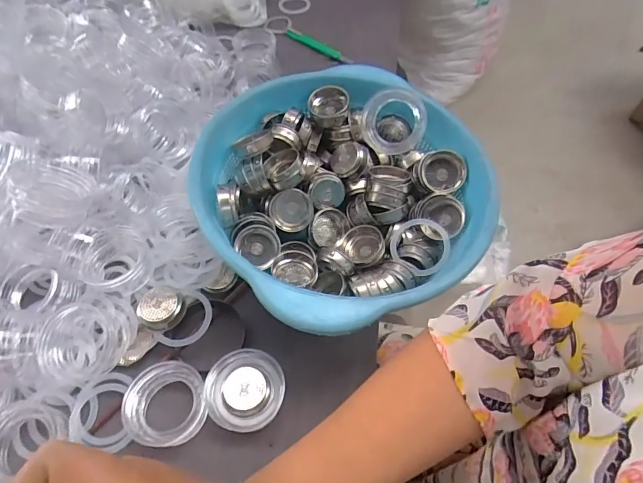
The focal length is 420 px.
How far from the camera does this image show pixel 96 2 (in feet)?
2.116

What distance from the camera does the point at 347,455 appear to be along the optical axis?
215 mm

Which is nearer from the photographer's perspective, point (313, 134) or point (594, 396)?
point (594, 396)

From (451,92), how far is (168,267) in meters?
1.508

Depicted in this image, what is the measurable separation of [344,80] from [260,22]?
37.6cm

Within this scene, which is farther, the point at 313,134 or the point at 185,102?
the point at 185,102

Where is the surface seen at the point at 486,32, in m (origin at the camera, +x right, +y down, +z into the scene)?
(0.602, -0.760, 1.515)

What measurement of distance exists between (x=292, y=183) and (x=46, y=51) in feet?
1.030

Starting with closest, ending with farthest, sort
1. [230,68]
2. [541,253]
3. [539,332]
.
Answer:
[539,332]
[230,68]
[541,253]

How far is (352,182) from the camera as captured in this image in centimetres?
46.5

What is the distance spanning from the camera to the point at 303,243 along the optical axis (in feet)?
1.493

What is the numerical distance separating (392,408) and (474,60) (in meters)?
1.643

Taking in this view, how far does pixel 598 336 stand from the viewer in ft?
0.753

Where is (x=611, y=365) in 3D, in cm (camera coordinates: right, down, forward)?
(16.1, 6.9, 23.1)

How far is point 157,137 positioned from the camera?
0.507m

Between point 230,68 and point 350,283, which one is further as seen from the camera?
point 230,68

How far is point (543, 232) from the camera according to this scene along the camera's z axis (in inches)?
53.90

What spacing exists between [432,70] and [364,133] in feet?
4.381

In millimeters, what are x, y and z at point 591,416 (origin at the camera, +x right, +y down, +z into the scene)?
(149, 96, 230)

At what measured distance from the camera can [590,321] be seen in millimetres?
231

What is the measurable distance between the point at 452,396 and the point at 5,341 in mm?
368

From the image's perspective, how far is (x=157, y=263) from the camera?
45.0 centimetres

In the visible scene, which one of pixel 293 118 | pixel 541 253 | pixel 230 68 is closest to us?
pixel 293 118
